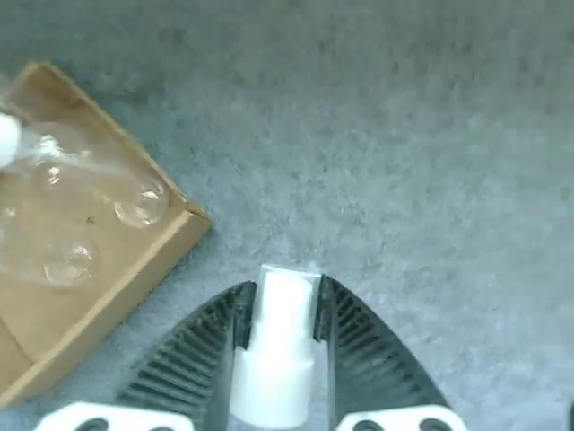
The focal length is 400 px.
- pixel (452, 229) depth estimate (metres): 0.244
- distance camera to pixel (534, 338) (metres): 0.228
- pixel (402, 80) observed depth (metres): 0.264
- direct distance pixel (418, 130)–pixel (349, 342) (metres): 0.191
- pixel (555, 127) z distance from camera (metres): 0.244
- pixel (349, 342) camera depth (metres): 0.098
